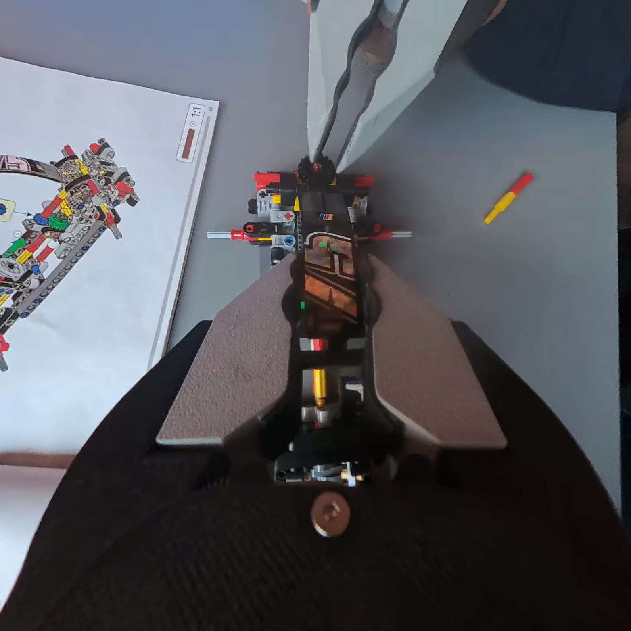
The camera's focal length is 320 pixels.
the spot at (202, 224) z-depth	22.4 centimetres
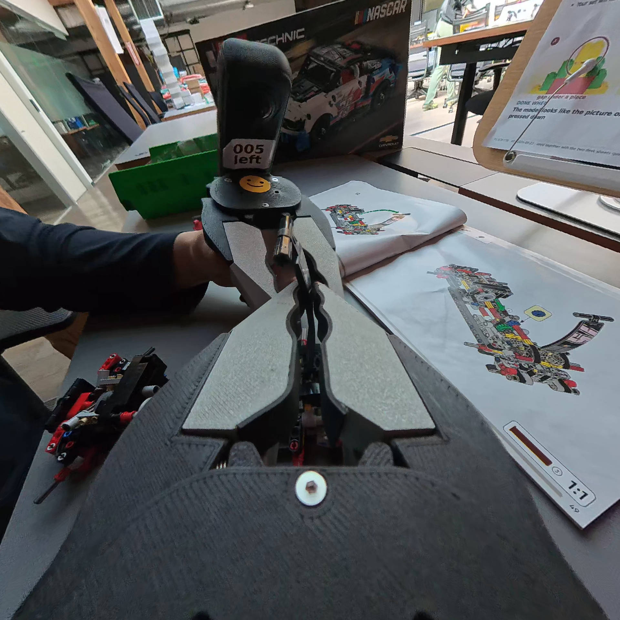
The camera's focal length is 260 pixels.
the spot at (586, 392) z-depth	17.8 centimetres
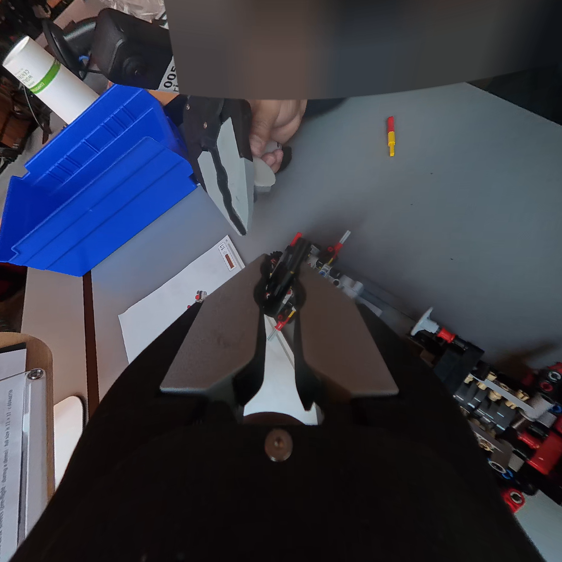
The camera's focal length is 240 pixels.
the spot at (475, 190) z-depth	22.2 centimetres
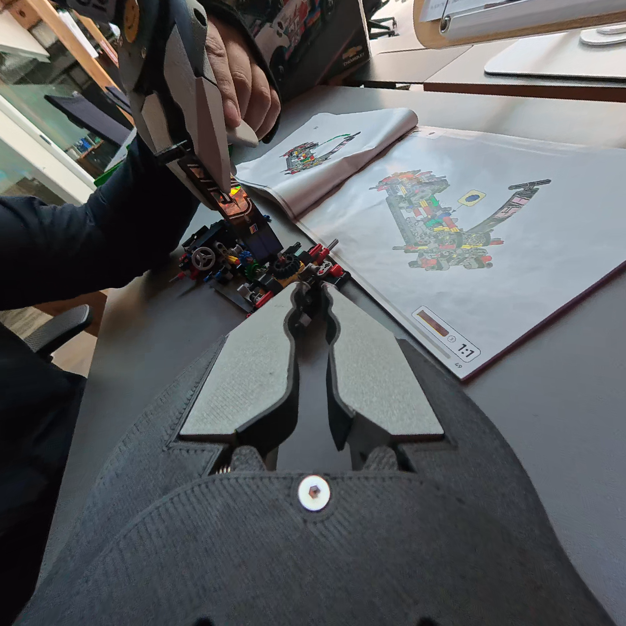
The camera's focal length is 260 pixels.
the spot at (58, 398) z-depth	31.4 centimetres
